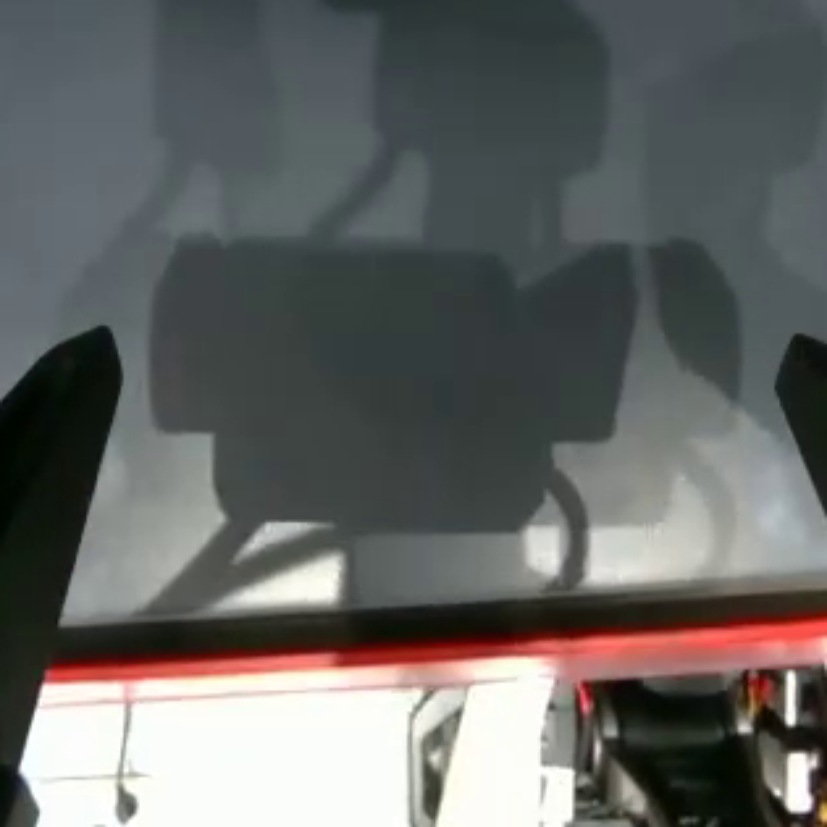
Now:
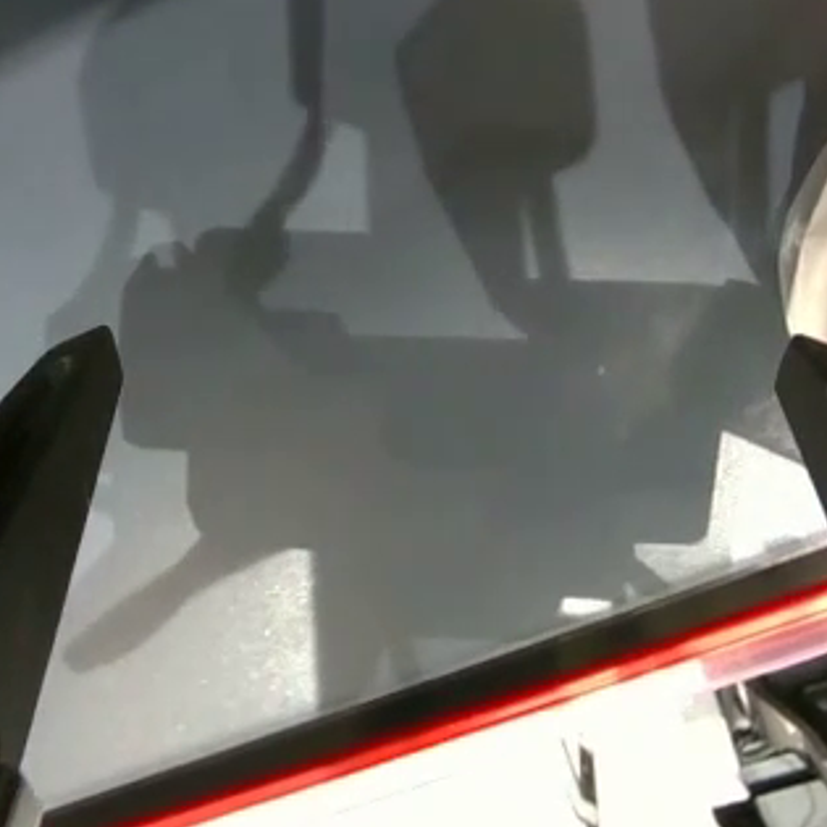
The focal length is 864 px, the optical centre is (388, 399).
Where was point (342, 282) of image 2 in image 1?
[716, 238]
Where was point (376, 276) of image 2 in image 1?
[745, 243]
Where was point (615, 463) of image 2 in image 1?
out of view
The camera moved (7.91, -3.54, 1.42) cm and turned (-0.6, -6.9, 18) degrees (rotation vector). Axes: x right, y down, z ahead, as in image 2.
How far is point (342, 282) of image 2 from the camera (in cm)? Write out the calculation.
In image 1: (716, 238)
Lens distortion: small
With the camera's turn undone = (716, 238) rotated by (0.6, 6.9, -18) degrees = (768, 105)
Shift in x = 768 - 342 = 426 px
Pixels from centre = 768 - 388 = 380 px
Depth = (focal length * move right - pixels from centre * move ahead) / shift = (864 * 7.91 - 380 * 1.42) / 426 = (6834.24 - 539.6) / 426 = 6294.64 / 426 = 14.8 cm
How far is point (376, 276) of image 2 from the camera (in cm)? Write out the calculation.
In image 1: (745, 243)
Lens distortion: small
With the camera's turn undone = (745, 243) rotated by (0.6, 6.9, -18) degrees = (800, 99)
Shift in x = 800 - 376 = 424 px
Pixels from centre = 800 - 388 = 412 px
Depth = (focal length * move right - pixels from centre * move ahead) / shift = (864 * 7.91 - 412 * 1.42) / 424 = (6834.24 - 585.04) / 424 = 6249.2 / 424 = 14.7 cm
